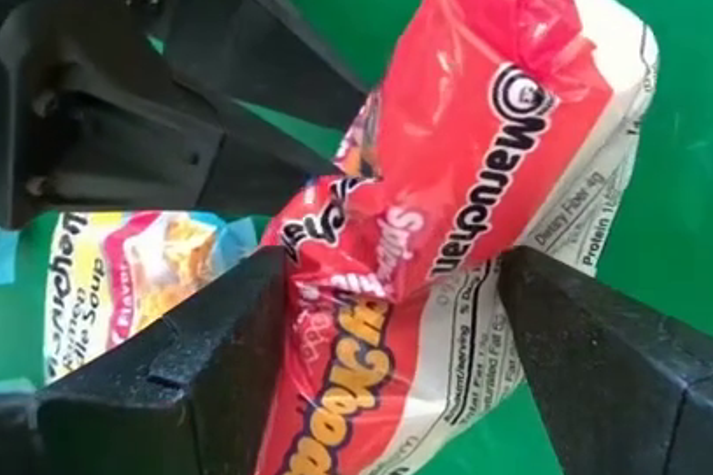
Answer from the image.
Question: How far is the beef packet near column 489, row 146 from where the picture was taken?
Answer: about 88 mm

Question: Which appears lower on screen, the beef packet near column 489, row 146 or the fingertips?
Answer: the fingertips

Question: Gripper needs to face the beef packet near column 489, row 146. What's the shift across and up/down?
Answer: right by 10 mm, up by 30 mm

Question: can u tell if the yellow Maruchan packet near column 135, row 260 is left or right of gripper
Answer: left

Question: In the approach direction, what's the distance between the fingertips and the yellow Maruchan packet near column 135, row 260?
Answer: about 99 mm

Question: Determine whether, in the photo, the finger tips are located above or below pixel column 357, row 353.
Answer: above

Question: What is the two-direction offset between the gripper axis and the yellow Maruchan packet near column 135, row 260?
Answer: left by 95 mm, down by 50 mm

